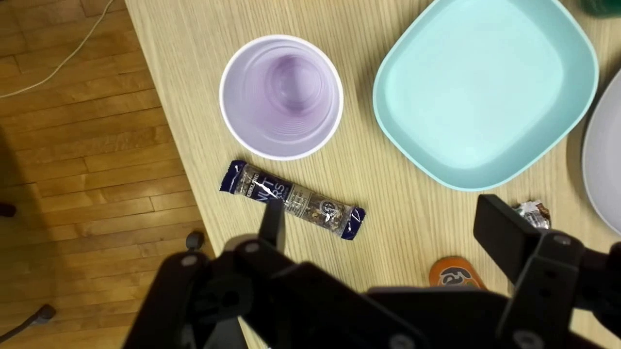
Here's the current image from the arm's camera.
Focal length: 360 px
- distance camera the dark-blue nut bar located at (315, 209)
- 0.404 metres
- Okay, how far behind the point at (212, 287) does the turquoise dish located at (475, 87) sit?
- 0.260 metres
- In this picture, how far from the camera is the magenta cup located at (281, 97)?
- 0.383 metres
